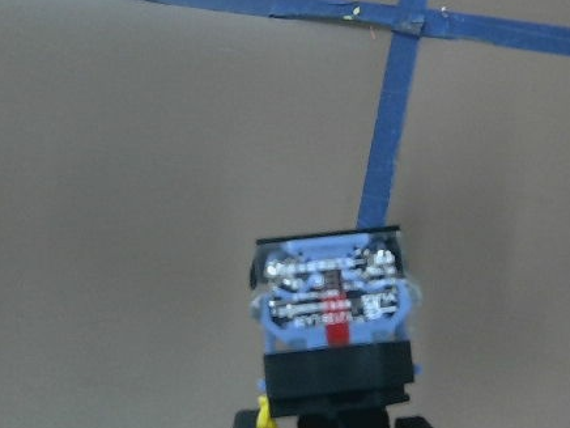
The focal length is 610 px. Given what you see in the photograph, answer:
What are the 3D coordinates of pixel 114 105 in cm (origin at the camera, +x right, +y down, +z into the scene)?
(-6.6, -4.2, 23.6)

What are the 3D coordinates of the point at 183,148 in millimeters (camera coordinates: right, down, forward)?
(-38, -25, 231)

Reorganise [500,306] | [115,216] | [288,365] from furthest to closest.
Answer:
[115,216], [500,306], [288,365]

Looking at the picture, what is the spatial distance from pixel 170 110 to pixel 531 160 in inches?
5.25

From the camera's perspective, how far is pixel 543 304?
211 mm

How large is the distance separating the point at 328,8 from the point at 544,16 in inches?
3.02

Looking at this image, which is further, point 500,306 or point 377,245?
point 500,306

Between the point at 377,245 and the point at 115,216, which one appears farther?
the point at 115,216

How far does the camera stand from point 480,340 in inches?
8.38

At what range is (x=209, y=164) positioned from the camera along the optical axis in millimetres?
230

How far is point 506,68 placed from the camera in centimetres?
21.7

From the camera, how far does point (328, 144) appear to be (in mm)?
224

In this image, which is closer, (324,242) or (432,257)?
(324,242)

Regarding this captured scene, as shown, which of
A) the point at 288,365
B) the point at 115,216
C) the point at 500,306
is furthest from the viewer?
the point at 115,216

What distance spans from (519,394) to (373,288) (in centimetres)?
11.7

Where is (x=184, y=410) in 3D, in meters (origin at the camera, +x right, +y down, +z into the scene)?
(-0.037, 0.073, 0.226)

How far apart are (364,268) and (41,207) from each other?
0.159 m

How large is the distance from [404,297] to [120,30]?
0.552ft

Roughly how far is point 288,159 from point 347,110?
2.8cm

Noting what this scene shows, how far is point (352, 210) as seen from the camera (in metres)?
0.221

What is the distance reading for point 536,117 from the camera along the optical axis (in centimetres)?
21.5

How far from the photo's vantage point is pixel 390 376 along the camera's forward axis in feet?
0.405

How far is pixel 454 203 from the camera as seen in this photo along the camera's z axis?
217mm
